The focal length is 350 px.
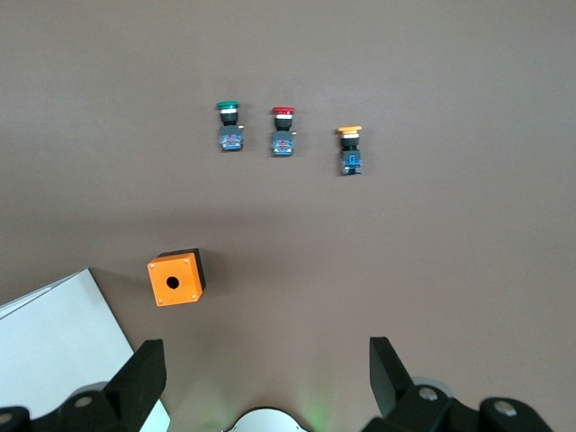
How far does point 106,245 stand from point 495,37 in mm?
758

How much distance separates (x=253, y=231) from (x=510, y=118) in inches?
19.07

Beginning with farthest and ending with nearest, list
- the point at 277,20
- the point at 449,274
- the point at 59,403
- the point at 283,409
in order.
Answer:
the point at 283,409, the point at 449,274, the point at 277,20, the point at 59,403

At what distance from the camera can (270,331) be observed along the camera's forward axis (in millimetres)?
664

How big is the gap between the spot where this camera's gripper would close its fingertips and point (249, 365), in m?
0.57

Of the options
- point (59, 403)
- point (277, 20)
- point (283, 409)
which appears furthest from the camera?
point (283, 409)

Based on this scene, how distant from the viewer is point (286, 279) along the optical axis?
64.5 cm

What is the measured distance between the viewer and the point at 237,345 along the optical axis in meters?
0.67

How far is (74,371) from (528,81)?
33.56 inches

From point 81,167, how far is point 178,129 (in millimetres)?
188

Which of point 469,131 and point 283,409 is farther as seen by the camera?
point 283,409

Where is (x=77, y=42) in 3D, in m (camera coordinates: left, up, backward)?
(0.351, 0.289, -0.570)

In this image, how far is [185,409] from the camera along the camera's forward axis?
697mm

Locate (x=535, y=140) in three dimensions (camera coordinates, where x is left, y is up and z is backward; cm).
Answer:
(-42.3, 13.2, -59.4)

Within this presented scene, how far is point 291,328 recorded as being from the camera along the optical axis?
0.66 meters

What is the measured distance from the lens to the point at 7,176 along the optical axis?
0.61m

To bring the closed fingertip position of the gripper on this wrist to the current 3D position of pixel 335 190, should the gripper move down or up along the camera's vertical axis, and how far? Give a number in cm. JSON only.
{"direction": "up", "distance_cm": 10.7}

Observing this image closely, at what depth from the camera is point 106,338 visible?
61.0 centimetres

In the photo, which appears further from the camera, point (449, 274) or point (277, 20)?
point (449, 274)

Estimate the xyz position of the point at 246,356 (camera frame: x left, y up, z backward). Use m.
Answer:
(0.085, -0.271, -0.674)

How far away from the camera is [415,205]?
24.30 inches

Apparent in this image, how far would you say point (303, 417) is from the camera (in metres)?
0.70

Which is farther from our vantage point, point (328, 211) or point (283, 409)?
point (283, 409)

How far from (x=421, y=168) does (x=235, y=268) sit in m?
0.38

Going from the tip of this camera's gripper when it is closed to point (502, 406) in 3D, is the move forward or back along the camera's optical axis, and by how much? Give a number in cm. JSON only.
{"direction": "back", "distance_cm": 6.8}

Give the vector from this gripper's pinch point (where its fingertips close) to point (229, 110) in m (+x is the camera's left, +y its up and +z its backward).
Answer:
(0.088, 0.233, -0.399)

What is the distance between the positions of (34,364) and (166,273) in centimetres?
20.7
